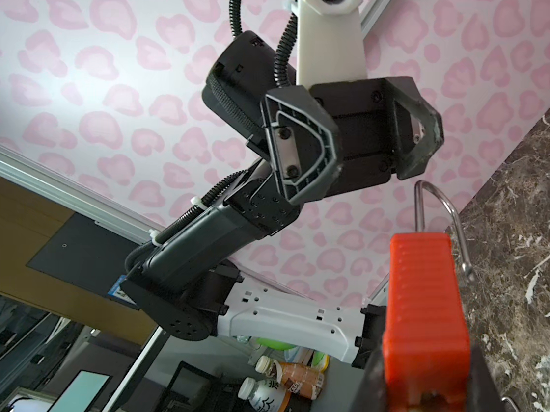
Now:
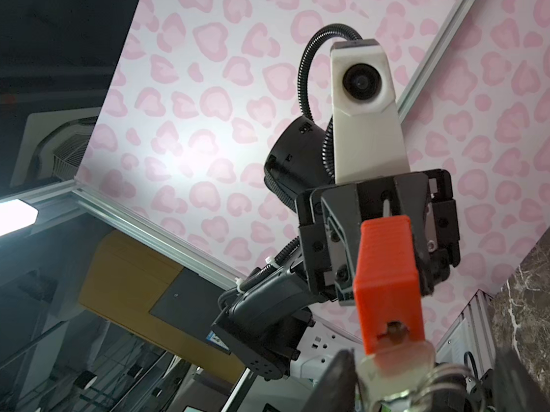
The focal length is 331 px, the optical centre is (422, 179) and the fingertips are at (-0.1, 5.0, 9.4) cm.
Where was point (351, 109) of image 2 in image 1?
[321, 7]
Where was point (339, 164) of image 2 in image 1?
[301, 71]
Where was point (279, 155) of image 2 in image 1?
[227, 63]
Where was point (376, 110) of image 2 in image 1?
[345, 12]
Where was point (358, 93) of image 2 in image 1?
out of view
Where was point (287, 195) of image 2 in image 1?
[237, 107]
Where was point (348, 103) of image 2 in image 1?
[319, 1]
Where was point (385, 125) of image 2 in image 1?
[350, 34]
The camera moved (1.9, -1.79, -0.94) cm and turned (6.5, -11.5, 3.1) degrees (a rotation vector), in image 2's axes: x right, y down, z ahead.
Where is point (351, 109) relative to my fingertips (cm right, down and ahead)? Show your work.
Same point in image 1: (321, 7)
Lens distortion: small, but non-square pixels can throw off triangulation
Depth by eye ≈ 19.0 cm
Right of the camera ≈ -4.1 cm
Down from the camera ≈ -3.8 cm
Offset = (right, down, depth) - fingertips = (-4.1, -3.8, 19.0) - (-0.1, 5.0, 9.4) = (-4.0, -8.8, 9.6) cm
Would closing now pinch that exact spot? no
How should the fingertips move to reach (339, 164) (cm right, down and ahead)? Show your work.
Same point in image 1: (301, 71)
Lens distortion: small, but non-square pixels can throw off triangulation
Depth by eye ≈ 21.2 cm
Right of the camera = (x - centre x) × depth / focal length = (339 - 422) × 21.2 / 331 = -5.3 cm
Down from the camera = (y - centre y) × depth / focal length = (164 - 179) × 21.2 / 331 = -1.0 cm
Offset = (right, down, depth) - fingertips = (-5.3, -1.0, 21.2) - (-0.1, 5.0, 9.4) = (-5.2, -6.0, 11.8) cm
Would closing now pinch that exact spot? no
